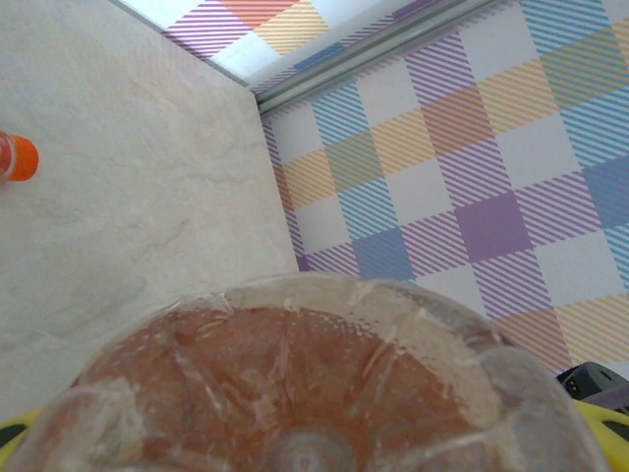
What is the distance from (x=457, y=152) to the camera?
604mm

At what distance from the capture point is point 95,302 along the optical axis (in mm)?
298

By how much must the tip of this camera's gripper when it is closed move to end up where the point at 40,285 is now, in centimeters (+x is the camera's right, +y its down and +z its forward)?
(-18.6, -0.2, 17.2)

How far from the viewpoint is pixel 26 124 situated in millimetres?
288

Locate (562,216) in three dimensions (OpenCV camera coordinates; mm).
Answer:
(362, -29, 546)

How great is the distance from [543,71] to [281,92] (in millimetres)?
414

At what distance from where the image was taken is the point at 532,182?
22.13 inches

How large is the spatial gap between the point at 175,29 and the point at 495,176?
1.627 ft

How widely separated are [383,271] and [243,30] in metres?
0.42

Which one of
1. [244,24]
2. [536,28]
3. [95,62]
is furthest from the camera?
[536,28]

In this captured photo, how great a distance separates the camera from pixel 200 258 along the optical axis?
421mm

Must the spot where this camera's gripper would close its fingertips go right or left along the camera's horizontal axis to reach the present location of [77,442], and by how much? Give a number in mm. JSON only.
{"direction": "left", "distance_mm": 36}

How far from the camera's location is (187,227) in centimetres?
41.7

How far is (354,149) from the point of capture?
2.201ft

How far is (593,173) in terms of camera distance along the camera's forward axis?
531 millimetres

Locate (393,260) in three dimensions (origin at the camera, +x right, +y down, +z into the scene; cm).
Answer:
(14.1, 3.8, 64.2)

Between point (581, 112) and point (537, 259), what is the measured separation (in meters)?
0.21

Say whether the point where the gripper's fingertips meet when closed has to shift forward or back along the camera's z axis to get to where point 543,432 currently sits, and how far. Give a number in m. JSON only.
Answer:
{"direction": "back", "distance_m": 0.032}

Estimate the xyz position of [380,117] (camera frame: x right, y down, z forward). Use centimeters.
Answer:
(12.2, -20.3, 65.3)

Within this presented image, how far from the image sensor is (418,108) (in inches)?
24.75

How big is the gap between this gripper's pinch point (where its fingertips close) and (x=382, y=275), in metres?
0.57

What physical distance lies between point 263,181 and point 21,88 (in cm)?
35.2

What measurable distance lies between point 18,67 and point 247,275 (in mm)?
304

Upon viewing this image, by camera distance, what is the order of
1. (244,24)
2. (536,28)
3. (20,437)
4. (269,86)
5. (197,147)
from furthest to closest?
(269,86) > (536,28) > (244,24) > (197,147) > (20,437)

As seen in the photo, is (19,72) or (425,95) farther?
(425,95)

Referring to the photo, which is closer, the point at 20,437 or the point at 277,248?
the point at 20,437
